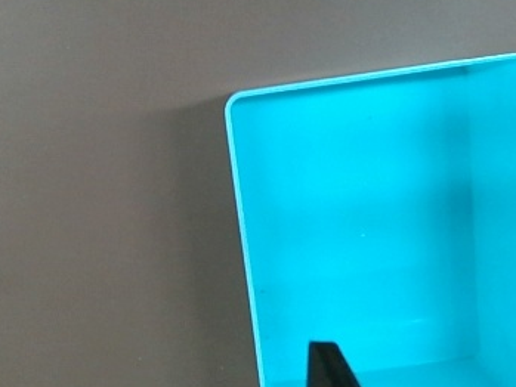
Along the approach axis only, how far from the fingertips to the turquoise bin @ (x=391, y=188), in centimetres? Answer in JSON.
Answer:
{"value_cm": 37.6}
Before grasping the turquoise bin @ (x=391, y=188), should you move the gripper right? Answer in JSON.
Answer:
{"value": true}
